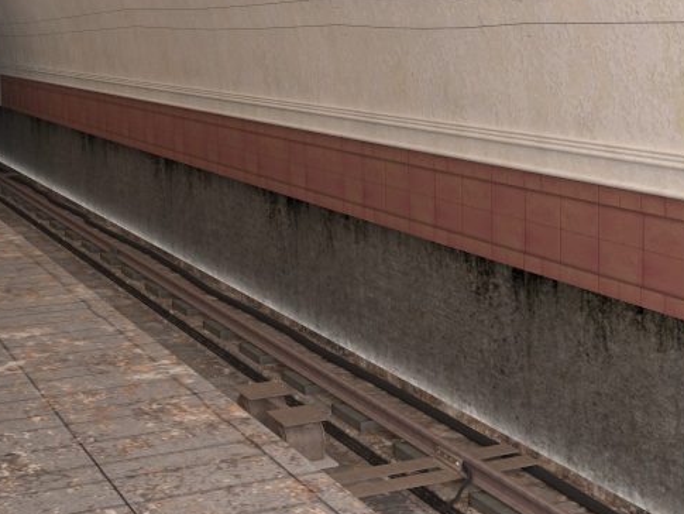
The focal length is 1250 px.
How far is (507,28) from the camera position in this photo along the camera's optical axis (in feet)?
27.0

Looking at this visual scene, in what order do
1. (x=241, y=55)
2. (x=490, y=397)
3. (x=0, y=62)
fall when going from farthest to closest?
(x=0, y=62) → (x=241, y=55) → (x=490, y=397)

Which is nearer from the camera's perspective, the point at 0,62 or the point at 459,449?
the point at 459,449

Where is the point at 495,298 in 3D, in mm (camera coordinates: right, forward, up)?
(1093, 9102, -291)

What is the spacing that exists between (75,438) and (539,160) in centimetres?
364

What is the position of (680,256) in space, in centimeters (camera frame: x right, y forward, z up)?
(187, 712, 1)

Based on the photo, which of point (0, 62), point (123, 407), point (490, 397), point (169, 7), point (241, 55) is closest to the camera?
point (123, 407)

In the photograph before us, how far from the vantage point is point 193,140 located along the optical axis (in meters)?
14.5

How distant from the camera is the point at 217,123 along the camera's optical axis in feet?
45.0

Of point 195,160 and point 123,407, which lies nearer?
point 123,407

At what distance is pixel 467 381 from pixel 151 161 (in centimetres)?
805

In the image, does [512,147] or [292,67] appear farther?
[292,67]

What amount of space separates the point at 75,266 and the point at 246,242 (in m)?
3.58

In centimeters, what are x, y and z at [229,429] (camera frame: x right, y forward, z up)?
(-56, 628, -86)

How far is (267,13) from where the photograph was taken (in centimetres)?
1176

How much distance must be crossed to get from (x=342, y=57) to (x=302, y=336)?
8.97ft

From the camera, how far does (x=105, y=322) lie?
8.46 m

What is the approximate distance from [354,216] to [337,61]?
1.38 meters

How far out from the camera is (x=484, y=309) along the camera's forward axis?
926 centimetres

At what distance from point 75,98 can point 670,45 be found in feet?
46.7

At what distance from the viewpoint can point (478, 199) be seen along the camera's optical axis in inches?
353

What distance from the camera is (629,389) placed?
25.7 ft

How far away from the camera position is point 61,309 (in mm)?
8839
